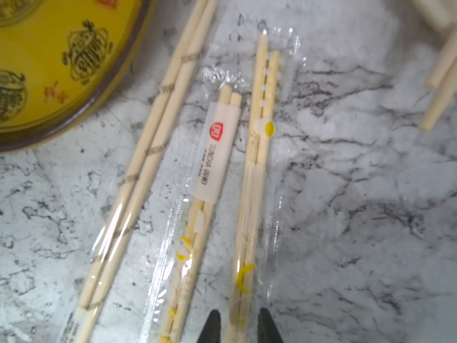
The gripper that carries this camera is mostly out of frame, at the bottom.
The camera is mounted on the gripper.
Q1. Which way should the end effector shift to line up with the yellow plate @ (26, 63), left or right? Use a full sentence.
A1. Relative to the gripper, the yellow plate @ (26, 63) is on the left.

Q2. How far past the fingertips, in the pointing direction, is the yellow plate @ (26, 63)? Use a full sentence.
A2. To be level with the yellow plate @ (26, 63), the gripper must still advance 4.7cm.

